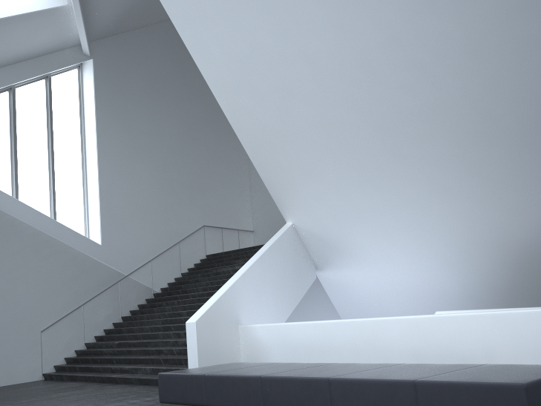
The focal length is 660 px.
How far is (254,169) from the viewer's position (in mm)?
27488

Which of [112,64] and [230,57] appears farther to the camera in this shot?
[112,64]

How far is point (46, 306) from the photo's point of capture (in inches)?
702

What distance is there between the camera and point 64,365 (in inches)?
682

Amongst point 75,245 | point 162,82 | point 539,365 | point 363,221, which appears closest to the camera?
point 539,365

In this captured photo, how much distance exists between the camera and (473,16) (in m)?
9.45

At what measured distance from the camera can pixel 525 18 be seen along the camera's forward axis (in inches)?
354

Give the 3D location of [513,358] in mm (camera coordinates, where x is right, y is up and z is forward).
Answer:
(3600, -2292, 9602)

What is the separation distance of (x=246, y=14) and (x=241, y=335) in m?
6.64

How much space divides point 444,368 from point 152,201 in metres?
16.1

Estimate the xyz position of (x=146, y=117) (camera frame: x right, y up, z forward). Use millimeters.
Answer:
(-4220, 2900, 22616)

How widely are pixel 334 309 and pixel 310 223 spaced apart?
7.18 meters

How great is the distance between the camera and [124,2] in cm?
2032

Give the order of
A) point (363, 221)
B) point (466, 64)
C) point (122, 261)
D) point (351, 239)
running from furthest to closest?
point (122, 261), point (351, 239), point (363, 221), point (466, 64)

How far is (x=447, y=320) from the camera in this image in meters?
10.5

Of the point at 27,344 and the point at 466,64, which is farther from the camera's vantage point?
the point at 27,344

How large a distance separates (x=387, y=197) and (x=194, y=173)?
1142 cm

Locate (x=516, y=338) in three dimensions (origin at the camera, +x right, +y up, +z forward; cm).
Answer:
(363, -199, 959)

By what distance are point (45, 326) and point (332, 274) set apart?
26.8 ft

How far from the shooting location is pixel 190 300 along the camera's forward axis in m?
18.8

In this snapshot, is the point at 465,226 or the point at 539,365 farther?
the point at 465,226

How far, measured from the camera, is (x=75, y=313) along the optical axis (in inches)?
733

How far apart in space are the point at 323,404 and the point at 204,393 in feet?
7.24
